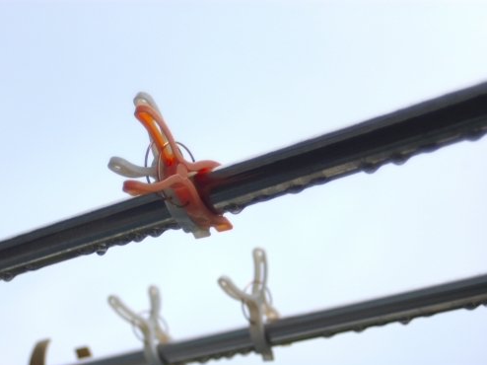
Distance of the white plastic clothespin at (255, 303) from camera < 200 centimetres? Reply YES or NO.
YES.
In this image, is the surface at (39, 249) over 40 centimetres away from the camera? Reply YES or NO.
YES.
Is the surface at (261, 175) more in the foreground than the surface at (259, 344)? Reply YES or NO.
YES.
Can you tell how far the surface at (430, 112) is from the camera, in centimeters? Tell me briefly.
Somewhere near 55.8 centimetres.
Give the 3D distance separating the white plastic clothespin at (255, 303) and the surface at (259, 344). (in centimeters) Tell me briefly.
Approximately 3.0 centimetres.
